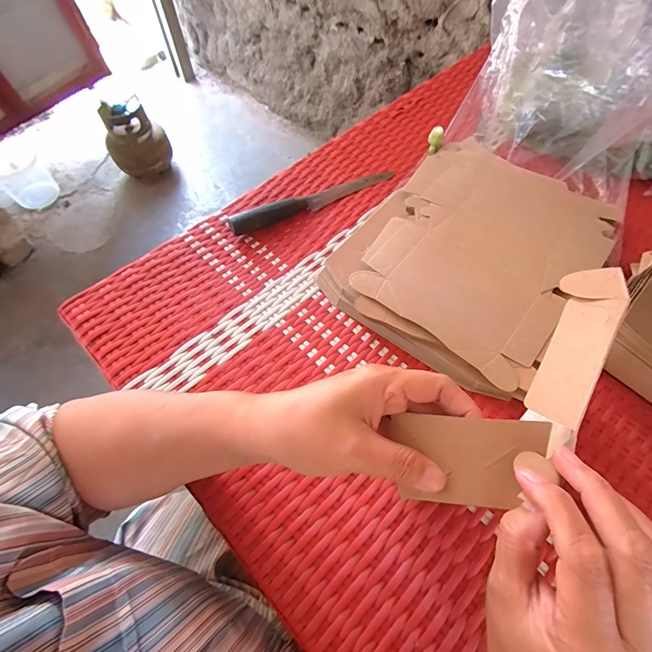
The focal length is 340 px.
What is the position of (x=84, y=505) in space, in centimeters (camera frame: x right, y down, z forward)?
(-19.5, 14.5, 27.8)

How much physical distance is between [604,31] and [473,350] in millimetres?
461

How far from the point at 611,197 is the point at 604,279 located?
1.150 ft

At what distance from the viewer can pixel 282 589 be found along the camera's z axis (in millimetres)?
274

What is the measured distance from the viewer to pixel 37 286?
4.294 feet

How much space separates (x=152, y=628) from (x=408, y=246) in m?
0.403

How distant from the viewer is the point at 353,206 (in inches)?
18.98

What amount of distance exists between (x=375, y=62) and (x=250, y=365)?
1414mm

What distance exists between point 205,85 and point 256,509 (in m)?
2.513

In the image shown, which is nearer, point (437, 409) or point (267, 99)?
point (437, 409)

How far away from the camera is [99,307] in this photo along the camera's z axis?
393 mm

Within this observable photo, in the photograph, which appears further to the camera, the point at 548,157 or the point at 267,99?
the point at 267,99

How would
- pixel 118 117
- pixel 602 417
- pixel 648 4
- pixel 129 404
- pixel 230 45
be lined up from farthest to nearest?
pixel 230 45 > pixel 118 117 > pixel 648 4 > pixel 602 417 > pixel 129 404

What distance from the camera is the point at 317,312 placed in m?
0.403

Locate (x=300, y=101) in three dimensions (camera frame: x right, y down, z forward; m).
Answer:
(-0.123, -1.097, 1.679)

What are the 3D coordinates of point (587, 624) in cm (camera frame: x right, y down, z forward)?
(10.7, 12.2, 14.1)

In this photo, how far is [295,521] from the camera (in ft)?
0.980

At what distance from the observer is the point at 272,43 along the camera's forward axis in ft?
5.289

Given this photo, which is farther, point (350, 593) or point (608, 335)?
point (350, 593)

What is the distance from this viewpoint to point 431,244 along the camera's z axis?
0.408 metres

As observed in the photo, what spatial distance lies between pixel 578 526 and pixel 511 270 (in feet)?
0.990

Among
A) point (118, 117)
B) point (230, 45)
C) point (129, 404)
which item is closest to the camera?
point (129, 404)

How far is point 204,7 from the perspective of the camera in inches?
71.56
